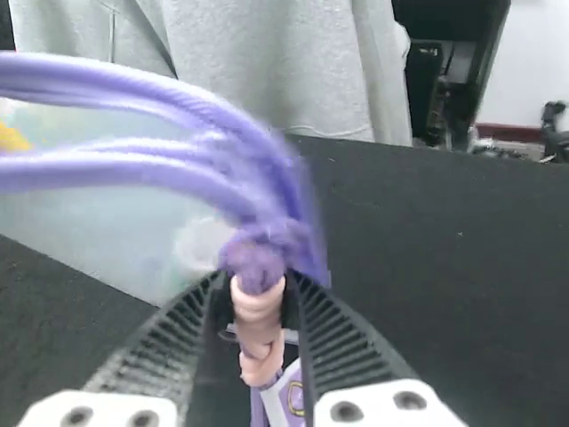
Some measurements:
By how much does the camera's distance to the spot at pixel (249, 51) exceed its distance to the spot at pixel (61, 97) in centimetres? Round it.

approx. 41 centimeters

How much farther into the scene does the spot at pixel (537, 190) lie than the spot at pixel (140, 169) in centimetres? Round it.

approx. 22 centimeters

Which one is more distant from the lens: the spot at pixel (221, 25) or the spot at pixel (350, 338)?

the spot at pixel (221, 25)

